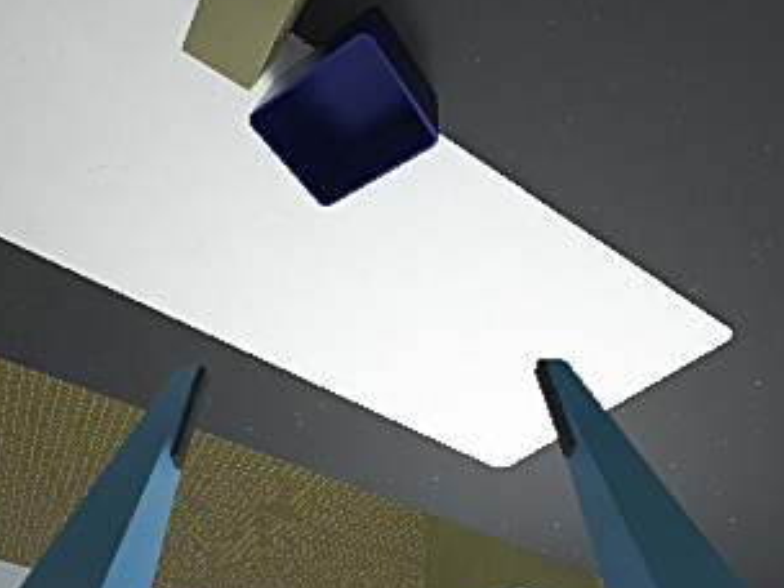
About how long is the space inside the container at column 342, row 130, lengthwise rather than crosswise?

About 0.08 m.

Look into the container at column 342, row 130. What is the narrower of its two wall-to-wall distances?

About 0.07 m.

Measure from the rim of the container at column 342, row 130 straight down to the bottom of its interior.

About 0.06 m.

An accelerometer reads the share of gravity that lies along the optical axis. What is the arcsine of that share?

About 47°.

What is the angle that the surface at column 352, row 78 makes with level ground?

About 0°.

